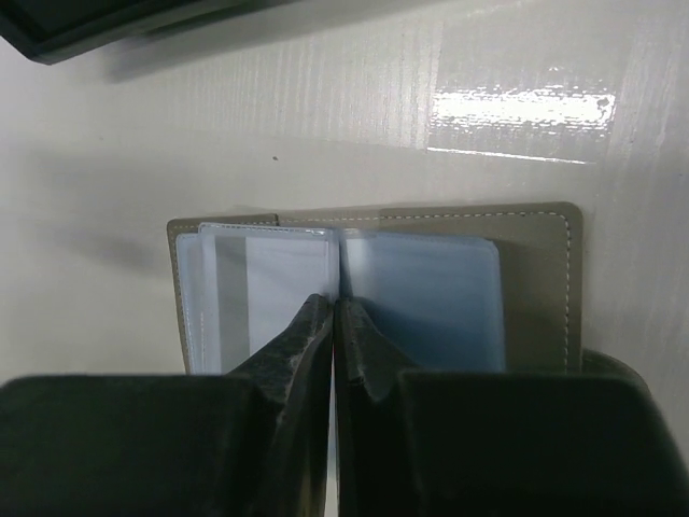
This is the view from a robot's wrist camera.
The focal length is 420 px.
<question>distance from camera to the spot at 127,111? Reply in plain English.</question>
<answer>From the lens, the spot at 127,111 is about 7.7 in away.</answer>
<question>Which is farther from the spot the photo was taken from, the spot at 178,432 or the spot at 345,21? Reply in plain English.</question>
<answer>In this photo, of the spot at 178,432 and the spot at 345,21, the more distant one is the spot at 345,21.</answer>
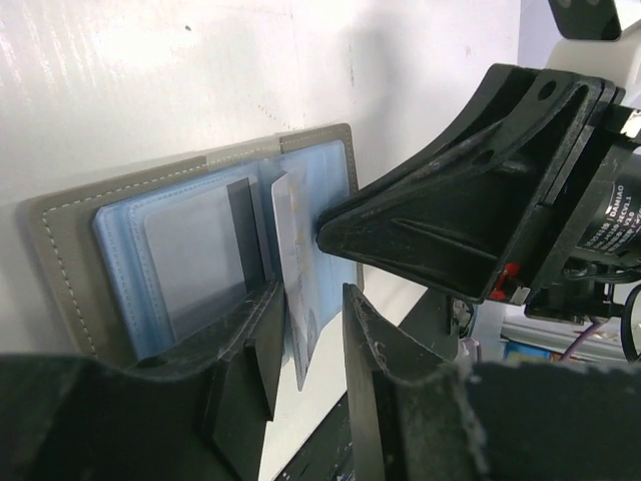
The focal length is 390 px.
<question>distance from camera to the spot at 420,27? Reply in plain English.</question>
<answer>From the lens, the spot at 420,27 is about 11.3 in away.</answer>
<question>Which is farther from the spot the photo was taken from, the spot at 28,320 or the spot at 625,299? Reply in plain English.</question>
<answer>In this photo, of the spot at 28,320 and the spot at 625,299, the more distant one is the spot at 625,299.</answer>
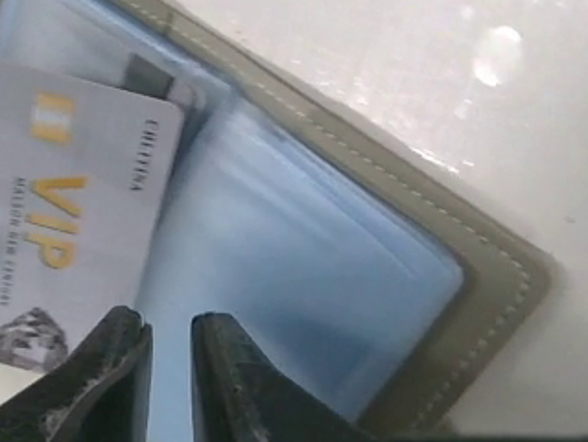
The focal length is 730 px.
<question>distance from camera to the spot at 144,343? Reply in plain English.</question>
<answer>From the lens, the spot at 144,343 is about 4.8 in away.</answer>
